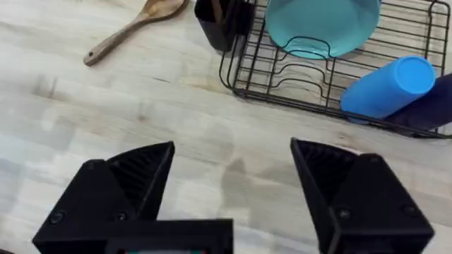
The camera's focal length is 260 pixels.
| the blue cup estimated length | 13.7 centimetres |
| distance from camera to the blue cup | 34.4 centimetres |
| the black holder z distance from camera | 39.5 centimetres |
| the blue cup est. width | 6.6 centimetres |
